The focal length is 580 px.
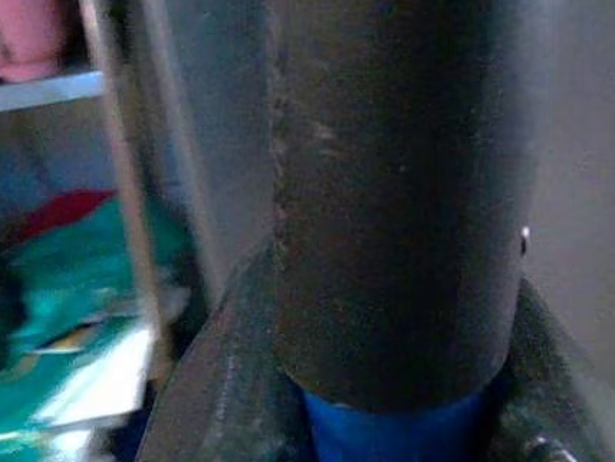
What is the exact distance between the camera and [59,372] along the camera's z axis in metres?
0.674

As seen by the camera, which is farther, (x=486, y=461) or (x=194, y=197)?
(x=194, y=197)

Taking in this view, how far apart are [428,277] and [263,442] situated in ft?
0.073

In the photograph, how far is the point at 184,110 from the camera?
32.5 centimetres

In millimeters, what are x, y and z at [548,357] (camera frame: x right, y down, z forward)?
(26, 14, 63)

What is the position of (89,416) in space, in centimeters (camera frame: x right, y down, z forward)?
(-22.9, 19.5, 62.4)

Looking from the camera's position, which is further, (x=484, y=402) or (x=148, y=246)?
(x=148, y=246)

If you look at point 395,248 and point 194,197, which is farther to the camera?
point 194,197

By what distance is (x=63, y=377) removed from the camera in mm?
665

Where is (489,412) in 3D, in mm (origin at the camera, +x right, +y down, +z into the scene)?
(19, 19, 62)

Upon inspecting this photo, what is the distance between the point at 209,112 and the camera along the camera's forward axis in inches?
12.87

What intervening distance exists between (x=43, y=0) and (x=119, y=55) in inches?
2.96

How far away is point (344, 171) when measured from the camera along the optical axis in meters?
0.051

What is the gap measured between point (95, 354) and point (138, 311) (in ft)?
0.262

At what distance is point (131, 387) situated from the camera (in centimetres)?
64.8

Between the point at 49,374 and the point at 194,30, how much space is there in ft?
1.679

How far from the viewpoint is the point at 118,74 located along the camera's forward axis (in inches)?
21.23

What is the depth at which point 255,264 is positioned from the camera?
74 millimetres

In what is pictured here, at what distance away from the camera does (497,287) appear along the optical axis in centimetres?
5.5

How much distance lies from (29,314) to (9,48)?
32.0cm

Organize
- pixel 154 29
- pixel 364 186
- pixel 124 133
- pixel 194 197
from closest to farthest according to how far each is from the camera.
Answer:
pixel 364 186
pixel 154 29
pixel 194 197
pixel 124 133

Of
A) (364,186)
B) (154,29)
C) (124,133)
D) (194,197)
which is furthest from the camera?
(124,133)

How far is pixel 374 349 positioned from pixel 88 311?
0.731m
